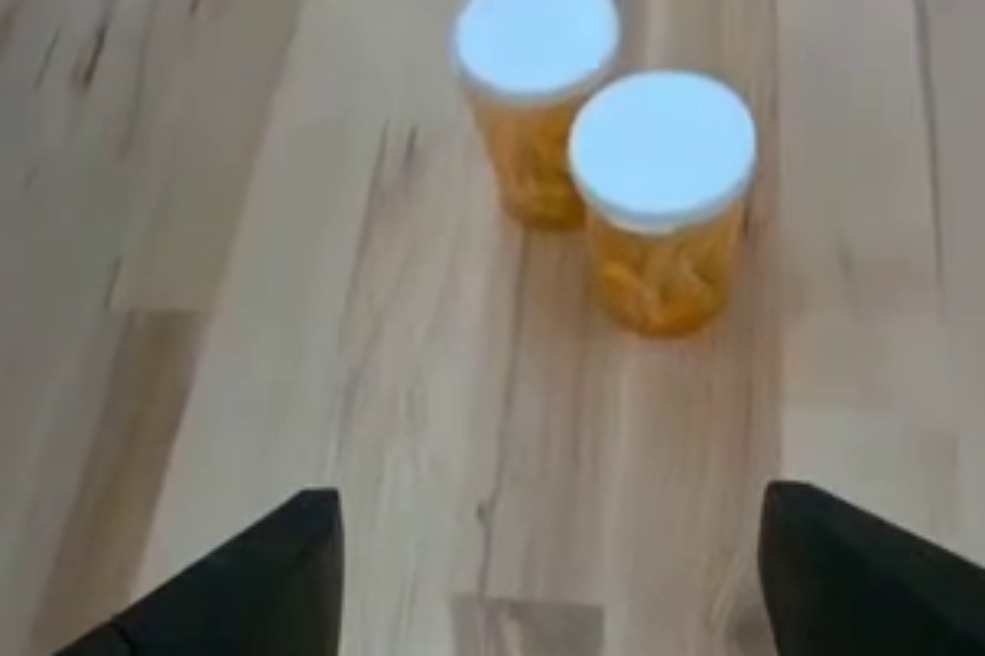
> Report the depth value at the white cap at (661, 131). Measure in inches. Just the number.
10.2
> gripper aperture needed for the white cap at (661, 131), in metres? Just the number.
0.044
